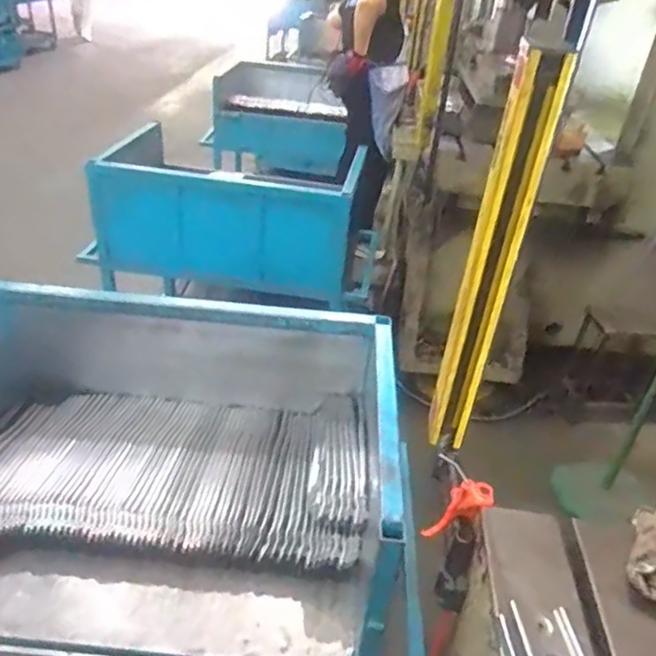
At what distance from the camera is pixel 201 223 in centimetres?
234.2

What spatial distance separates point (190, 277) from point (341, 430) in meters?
1.335

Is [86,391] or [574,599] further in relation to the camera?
[86,391]

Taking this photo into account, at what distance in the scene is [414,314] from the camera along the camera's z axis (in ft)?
9.442

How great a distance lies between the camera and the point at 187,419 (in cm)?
151.7

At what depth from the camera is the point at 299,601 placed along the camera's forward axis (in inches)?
47.84

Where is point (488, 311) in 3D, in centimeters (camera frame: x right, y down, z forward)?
(21.3, -2.2, 79.1)

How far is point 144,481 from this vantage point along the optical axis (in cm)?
130.5

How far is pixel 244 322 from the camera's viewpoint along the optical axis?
4.836 feet

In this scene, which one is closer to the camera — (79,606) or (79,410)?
(79,606)

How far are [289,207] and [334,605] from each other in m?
1.464

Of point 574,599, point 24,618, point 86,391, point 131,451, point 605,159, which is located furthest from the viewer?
point 605,159

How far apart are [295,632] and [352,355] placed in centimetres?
64.2

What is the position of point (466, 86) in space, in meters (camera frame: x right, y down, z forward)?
(0.613, -1.068, 2.645)

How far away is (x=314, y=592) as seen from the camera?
122.4 centimetres

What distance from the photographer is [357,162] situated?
237.4 centimetres

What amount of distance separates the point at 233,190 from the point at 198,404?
0.989m

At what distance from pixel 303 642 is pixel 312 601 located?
0.291ft

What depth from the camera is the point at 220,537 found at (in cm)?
122.3

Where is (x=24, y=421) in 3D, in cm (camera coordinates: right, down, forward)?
(-74.7, 22.9, 144.0)

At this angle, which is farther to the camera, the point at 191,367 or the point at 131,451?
the point at 191,367

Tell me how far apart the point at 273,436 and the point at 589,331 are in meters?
1.815

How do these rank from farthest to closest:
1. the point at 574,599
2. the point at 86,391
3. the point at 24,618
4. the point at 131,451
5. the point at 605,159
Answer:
the point at 605,159 → the point at 86,391 → the point at 131,451 → the point at 24,618 → the point at 574,599
